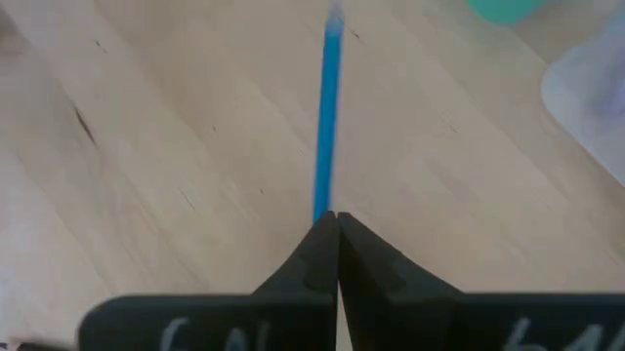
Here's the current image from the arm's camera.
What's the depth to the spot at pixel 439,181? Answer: 183 mm.
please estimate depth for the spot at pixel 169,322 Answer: Close to 36 mm.
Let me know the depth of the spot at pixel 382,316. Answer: 64 mm.
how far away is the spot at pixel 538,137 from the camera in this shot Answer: Somewhere near 183 mm.
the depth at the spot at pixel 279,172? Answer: Approximately 189 mm.
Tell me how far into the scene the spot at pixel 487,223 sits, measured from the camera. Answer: 179 mm or so.
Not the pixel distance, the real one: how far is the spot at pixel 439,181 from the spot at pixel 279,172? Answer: Around 93 mm, point to point.
